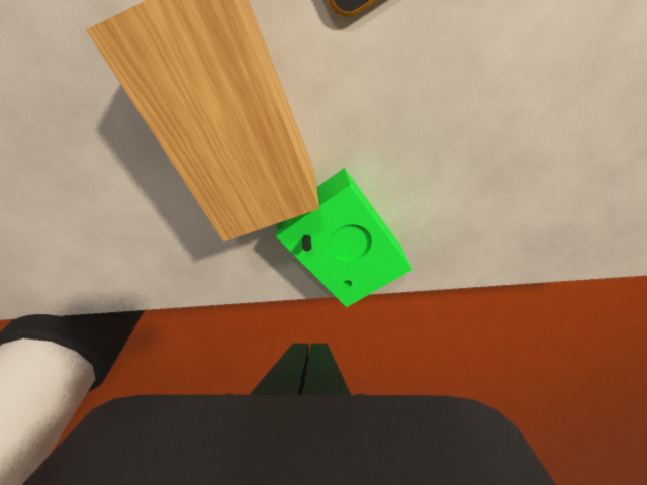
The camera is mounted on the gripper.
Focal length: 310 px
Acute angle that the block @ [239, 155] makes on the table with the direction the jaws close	72°
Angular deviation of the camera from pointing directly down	33°
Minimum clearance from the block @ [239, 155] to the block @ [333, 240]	9 millimeters
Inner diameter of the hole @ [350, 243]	29 millimeters
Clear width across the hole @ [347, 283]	7 millimeters
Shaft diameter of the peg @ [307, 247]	6 millimeters
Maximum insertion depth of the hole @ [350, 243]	3 millimeters
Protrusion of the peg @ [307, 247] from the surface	10 millimeters
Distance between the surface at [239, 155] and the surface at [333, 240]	86 millimeters
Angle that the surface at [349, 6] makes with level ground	2°
